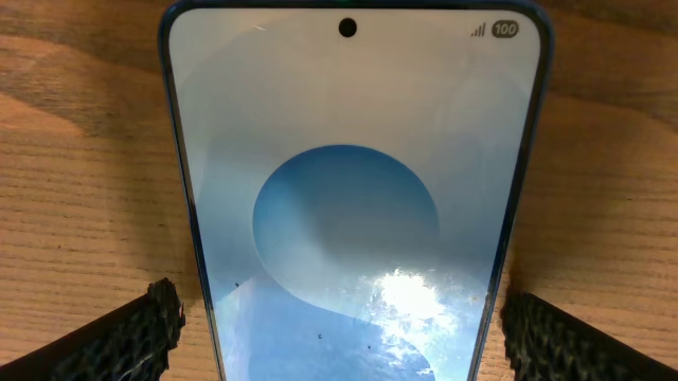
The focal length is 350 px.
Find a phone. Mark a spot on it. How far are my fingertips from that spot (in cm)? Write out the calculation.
Where the fingertips would meet: at (338, 312), depth: about 9.5 cm
Phone: at (354, 105), depth: about 6.9 cm
Forward = object depth - fingertip depth = 6.9 - 9.5 = -2.6 cm
Right of the fingertips: about 0.3 cm
Down from the fingertips: about -5.1 cm
Straight-line distance = sqrt(forward^2 + right^2 + down^2) = sqrt((-2.6)^2 + 0.3^2 + (-5.1)^2) = 5.7 cm
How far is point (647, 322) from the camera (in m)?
0.10
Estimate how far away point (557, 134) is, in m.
0.08
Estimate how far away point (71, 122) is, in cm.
8.2
